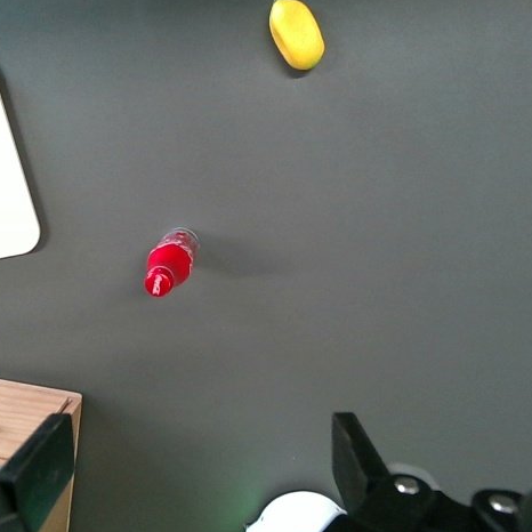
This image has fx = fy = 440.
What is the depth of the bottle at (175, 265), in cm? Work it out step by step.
True span ≈ 5.2 cm
Opposite edges: (154, 248), (188, 276)
Span in the image = √((188 - 154)² + (276 - 248)²) = 44 px
Depth = focal length × true span / span in the image = 440 × 5.2 / 44 = 52.0 cm
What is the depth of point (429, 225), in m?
0.61
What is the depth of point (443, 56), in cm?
55.7
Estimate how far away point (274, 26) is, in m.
0.52
